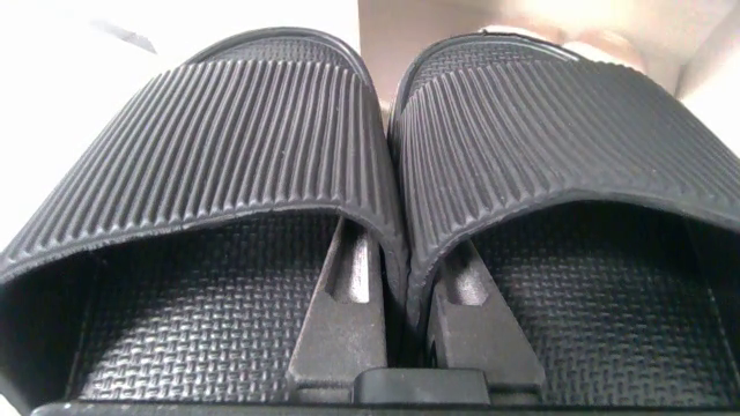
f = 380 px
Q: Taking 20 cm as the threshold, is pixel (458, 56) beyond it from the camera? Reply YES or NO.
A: NO
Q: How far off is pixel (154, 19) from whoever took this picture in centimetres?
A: 43 cm
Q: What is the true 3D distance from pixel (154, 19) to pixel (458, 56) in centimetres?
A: 43 cm
